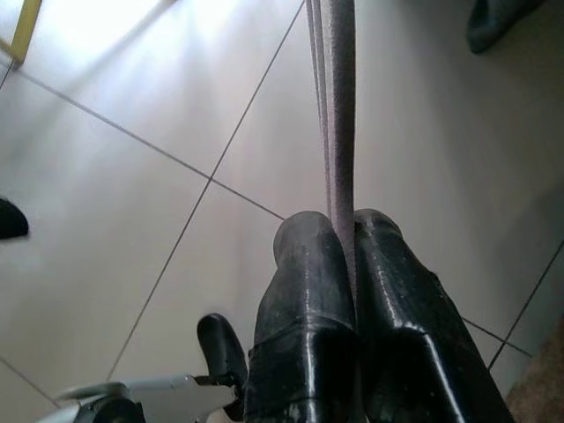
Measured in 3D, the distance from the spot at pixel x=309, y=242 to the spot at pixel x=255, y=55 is 61.9cm.
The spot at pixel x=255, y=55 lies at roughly 62.2cm from the camera.
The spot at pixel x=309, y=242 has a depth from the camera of 6.9cm.
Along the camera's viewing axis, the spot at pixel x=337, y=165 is 7.0cm out.
